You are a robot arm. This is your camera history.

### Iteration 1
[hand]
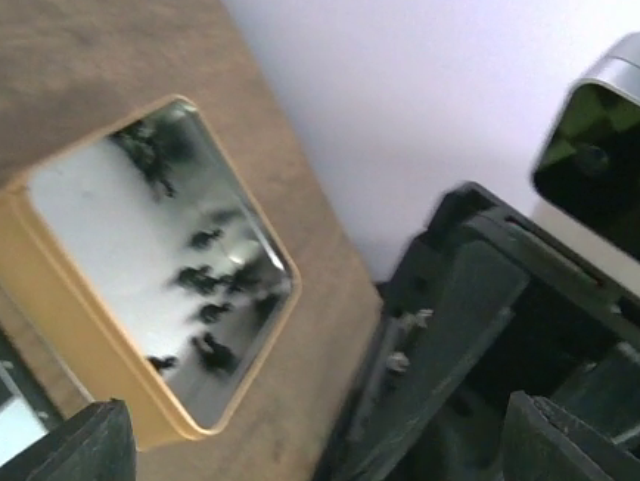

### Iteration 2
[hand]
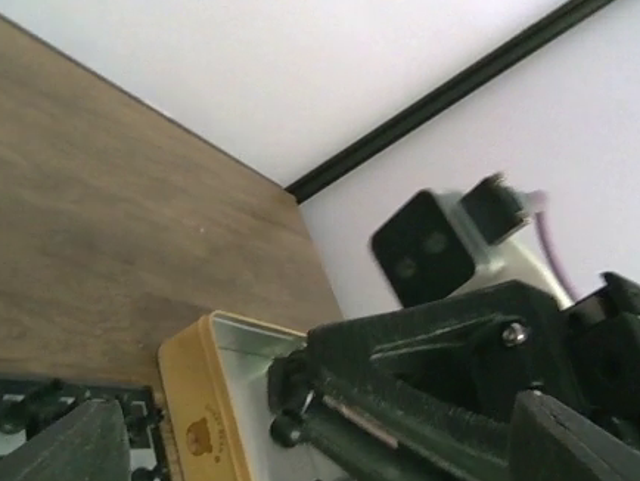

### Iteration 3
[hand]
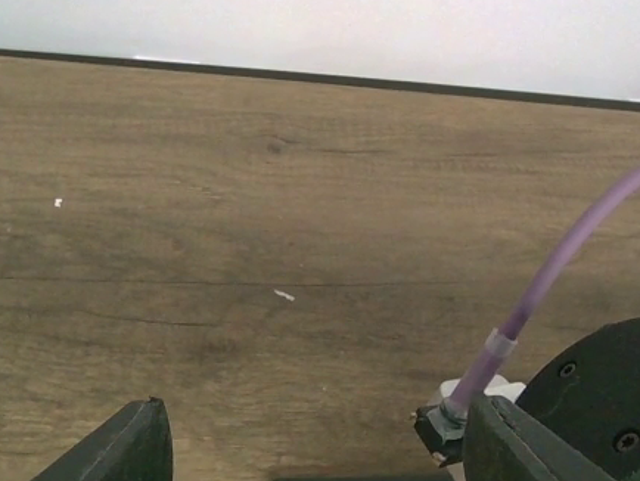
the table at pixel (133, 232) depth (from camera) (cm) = 42
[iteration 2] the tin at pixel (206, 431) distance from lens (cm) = 43
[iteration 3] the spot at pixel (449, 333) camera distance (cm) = 41
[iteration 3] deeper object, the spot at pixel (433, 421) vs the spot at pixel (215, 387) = spot at pixel (215, 387)
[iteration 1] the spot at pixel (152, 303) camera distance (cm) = 41
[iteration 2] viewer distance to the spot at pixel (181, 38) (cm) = 67
